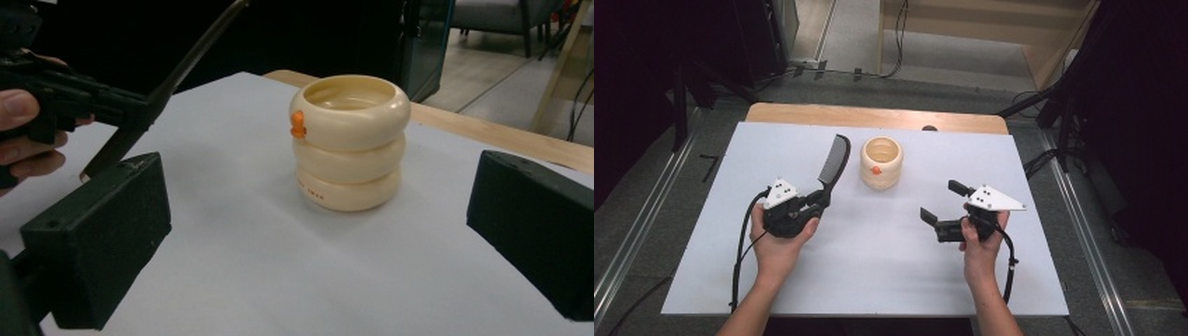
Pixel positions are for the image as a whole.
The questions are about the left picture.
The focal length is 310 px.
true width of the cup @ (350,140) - 9.5 centimeters.
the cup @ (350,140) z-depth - 23.1 centimeters.
